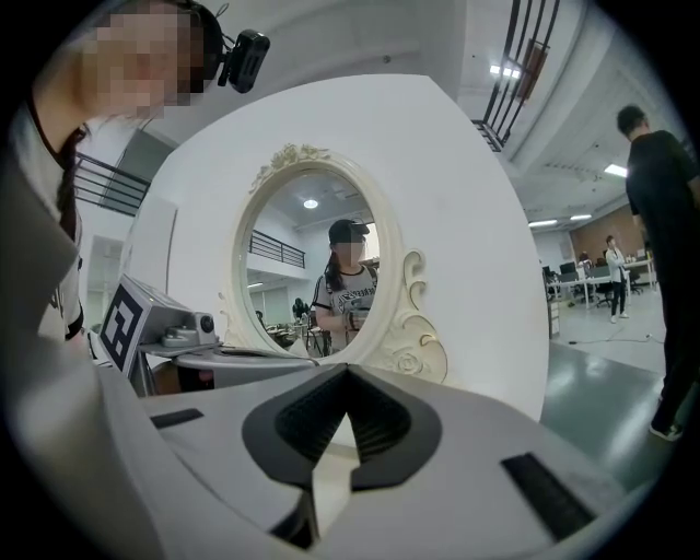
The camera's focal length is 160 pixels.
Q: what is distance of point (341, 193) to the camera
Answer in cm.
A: 42.2 centimetres
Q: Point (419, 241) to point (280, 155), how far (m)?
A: 0.489 metres
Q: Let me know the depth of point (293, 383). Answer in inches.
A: 2.9 inches
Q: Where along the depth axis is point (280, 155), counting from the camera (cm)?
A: 42.9 centimetres
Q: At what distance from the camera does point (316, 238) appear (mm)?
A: 449 millimetres
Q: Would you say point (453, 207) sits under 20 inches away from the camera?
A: Yes
